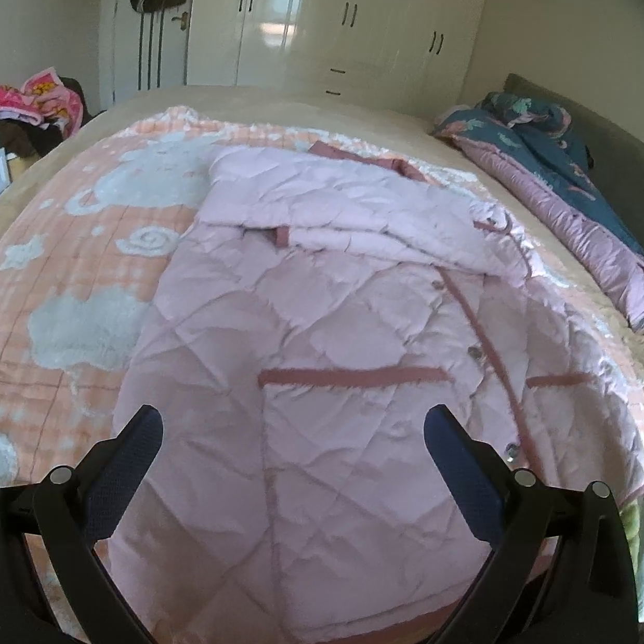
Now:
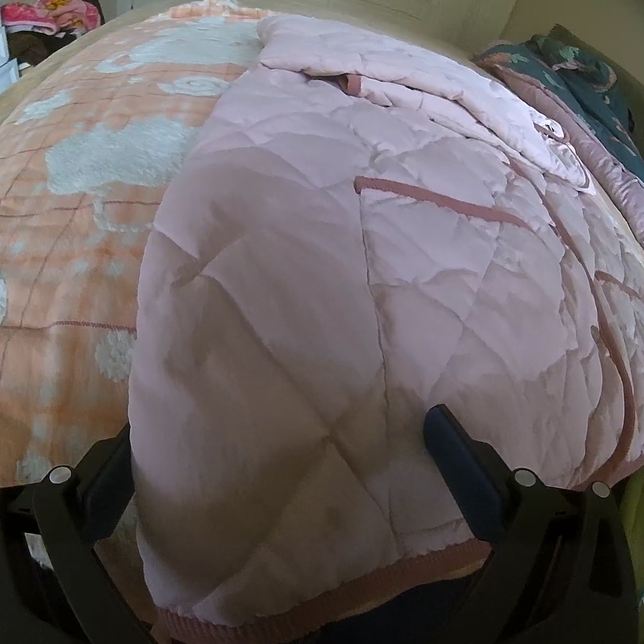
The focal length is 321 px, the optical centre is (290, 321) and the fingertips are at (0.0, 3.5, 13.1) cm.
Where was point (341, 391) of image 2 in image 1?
[234, 550]
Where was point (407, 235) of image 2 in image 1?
[294, 427]
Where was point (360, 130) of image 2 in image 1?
[277, 305]
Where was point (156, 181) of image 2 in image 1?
[115, 365]
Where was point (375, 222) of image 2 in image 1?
[271, 416]
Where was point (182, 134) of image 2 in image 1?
[134, 310]
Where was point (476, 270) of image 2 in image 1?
[357, 445]
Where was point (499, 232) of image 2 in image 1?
[394, 396]
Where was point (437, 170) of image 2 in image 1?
[344, 338]
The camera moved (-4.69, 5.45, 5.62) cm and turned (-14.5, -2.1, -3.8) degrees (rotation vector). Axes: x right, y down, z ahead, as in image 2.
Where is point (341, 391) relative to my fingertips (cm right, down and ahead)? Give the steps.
Match in image 1: (234, 550)
Lens distortion: too large to triangulate
Depth by eye ≈ 10.1 cm
Right of the camera = (x - centre x) * depth / focal length = (341 - 290) * 10.1 / 321 = 1.6 cm
Down from the camera = (y - centre y) * depth / focal length = (391 - 321) * 10.1 / 321 = 2.2 cm
Offset = (right, down, depth) - fingertips = (1.6, 2.2, 10.1) - (0.0, 3.5, 13.1) = (1.6, -1.3, -3.0) cm
Between the fingers? no
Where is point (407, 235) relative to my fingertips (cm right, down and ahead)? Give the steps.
Match in image 1: (294, 427)
Lens distortion: too large to triangulate
Depth by eye ≈ 13.8 cm
Right of the camera ≈ 5.4 cm
Down from the camera ≈ -4.0 cm
Offset = (right, down, depth) - fingertips = (5.4, -4.0, 13.8) - (0.0, 3.5, 13.1) = (5.4, -7.5, 0.7) cm
Between the fingers? no
